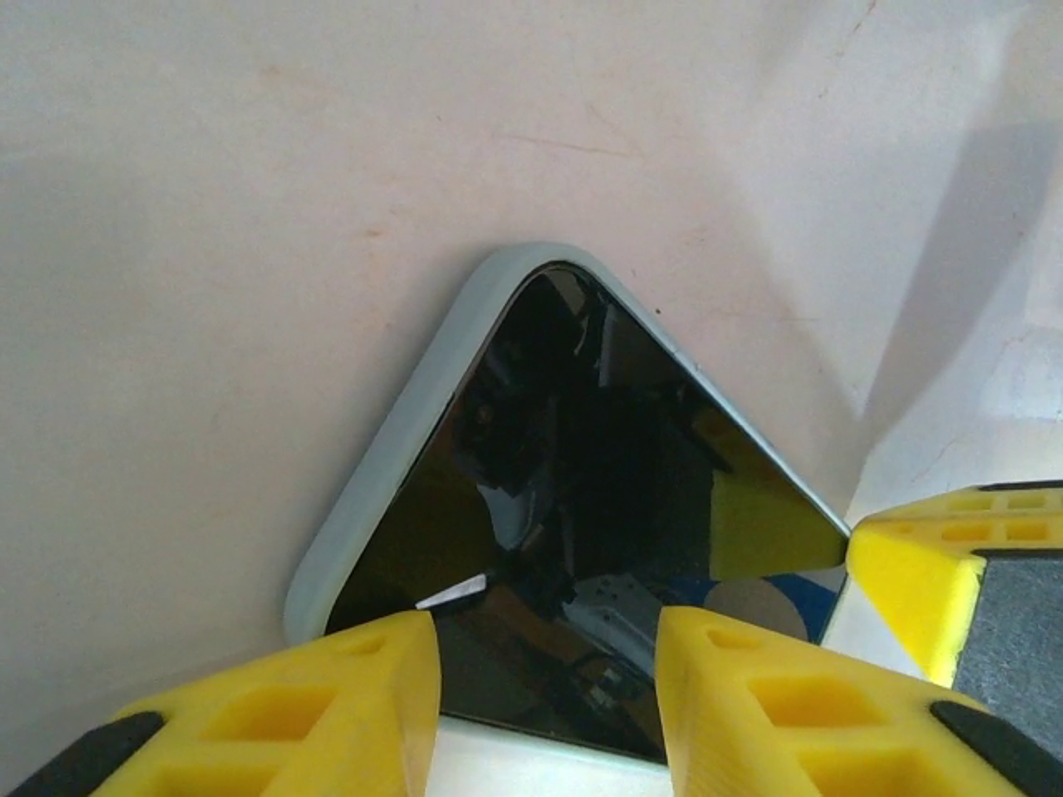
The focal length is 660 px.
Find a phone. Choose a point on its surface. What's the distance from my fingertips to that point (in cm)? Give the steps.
Where the fingertips would meet: pixel (543, 640), depth ≈ 9.4 cm
Phone: pixel (558, 482), depth ≈ 11.0 cm
Ahead = object depth - fingertip depth = 11.0 - 9.4 = 1.6 cm
Right of the fingertips ≈ 0.3 cm
Down from the fingertips ≈ -2.1 cm
Distance = sqrt(ahead^2 + right^2 + down^2) = sqrt(1.6^2 + 0.3^2 + (-2.1)^2) = 2.7 cm
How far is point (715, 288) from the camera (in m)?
0.138
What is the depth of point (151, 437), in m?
0.077
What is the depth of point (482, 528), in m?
0.102
